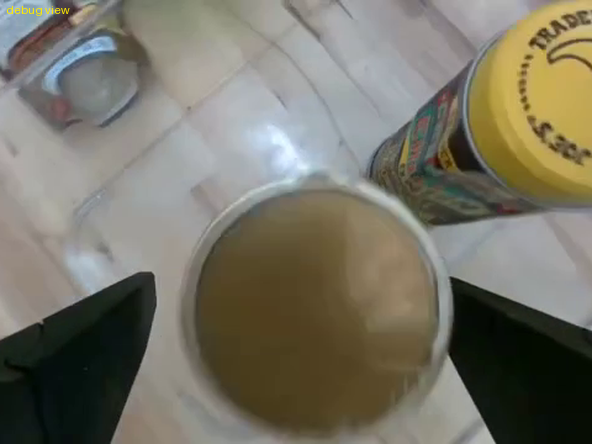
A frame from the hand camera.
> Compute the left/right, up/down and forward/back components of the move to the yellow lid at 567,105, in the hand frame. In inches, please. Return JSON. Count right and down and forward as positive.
{"right_in": 2.3, "down_in": -1.9, "forward_in": -0.1}
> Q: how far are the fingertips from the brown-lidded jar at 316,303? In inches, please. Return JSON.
{"answer_in": 0.9}
